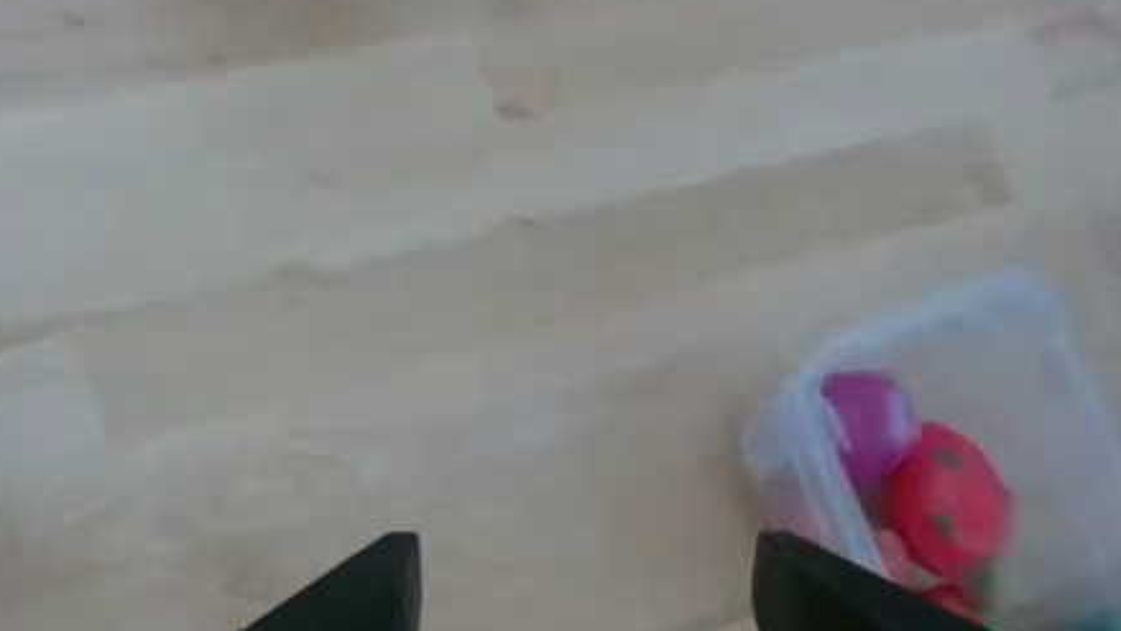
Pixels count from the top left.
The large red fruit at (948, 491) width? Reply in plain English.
I'd estimate 5.2 centimeters.
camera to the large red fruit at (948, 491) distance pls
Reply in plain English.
Roughly 33.4 centimeters.
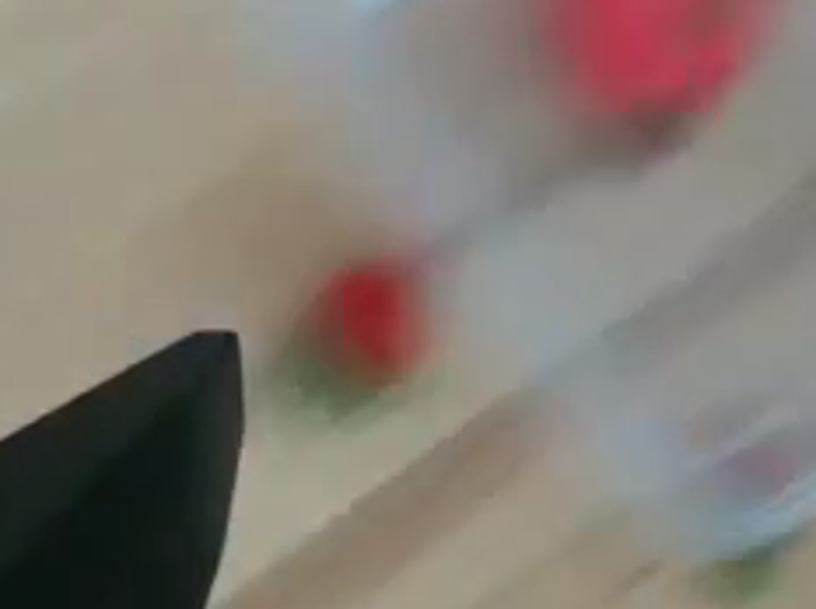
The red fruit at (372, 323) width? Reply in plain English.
I'd estimate 2.9 centimeters.
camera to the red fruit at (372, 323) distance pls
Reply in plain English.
Roughly 30.1 centimeters.
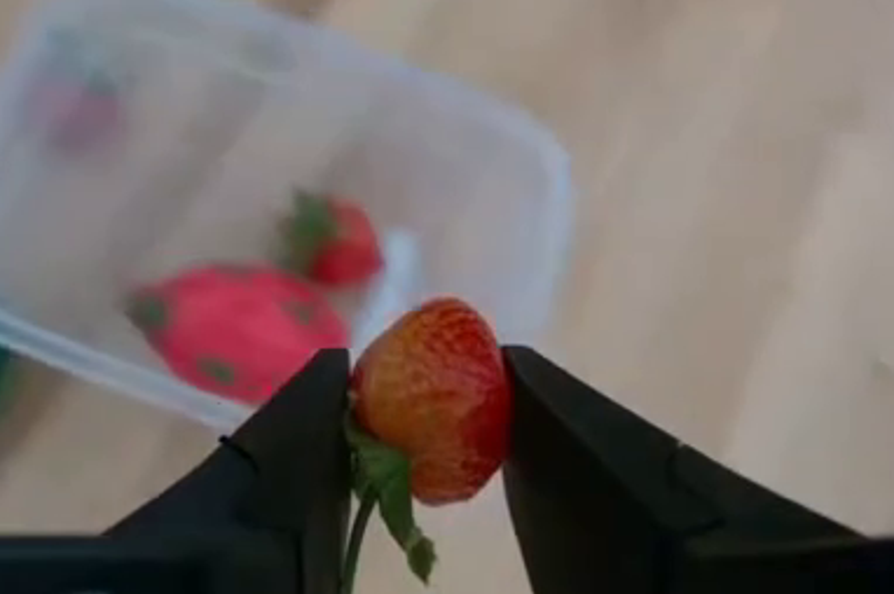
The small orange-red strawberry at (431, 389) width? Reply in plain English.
I'd estimate 1.8 centimeters.
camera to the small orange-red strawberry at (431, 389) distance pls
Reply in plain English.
Roughly 9.0 centimeters.
